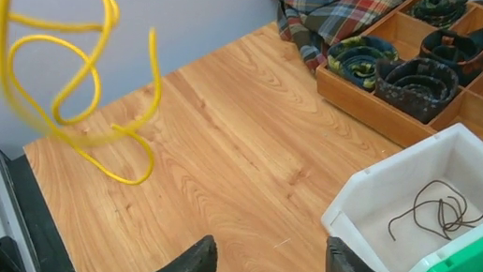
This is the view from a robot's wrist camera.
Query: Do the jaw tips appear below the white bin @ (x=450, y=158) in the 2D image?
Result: yes
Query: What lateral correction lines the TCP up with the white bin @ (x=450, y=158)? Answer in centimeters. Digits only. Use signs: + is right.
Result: 19.2
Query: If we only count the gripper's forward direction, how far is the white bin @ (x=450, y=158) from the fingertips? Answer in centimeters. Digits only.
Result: 25.0
